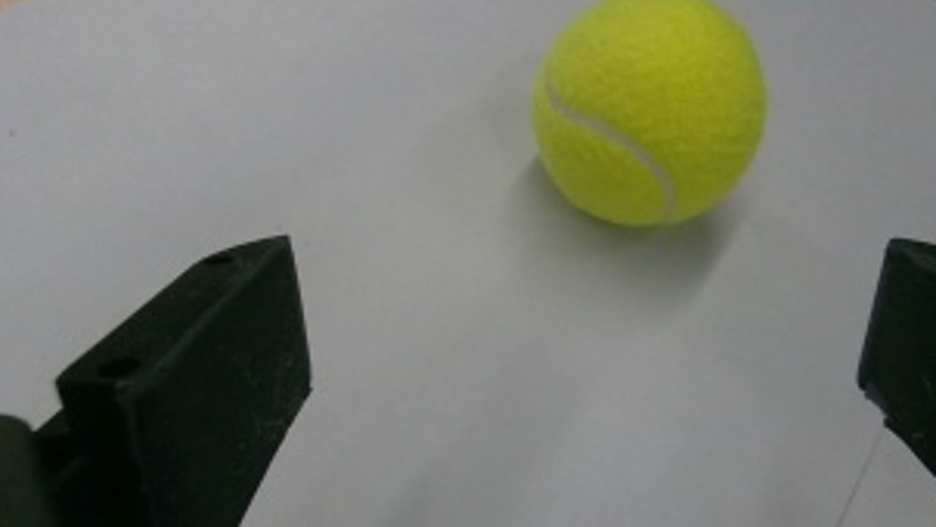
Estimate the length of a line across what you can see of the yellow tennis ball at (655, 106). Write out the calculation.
True span ≈ 6.2 cm
Opposite edges: (534, 106), (763, 106)
Span in pixels = 763 - 534 = 229 px
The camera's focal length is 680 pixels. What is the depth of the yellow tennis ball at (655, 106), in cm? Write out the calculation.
Depth = focal length · true span / span in pixels = 680 · 6.2 / 229 = 18.4 cm
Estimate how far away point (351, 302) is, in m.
0.184
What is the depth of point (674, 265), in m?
0.212
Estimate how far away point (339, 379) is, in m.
0.172
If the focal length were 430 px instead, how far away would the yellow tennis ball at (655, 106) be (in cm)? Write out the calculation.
Depth = focal length · true span / span in pixels = 430 · 6.2 / 229 = 11.6 cm
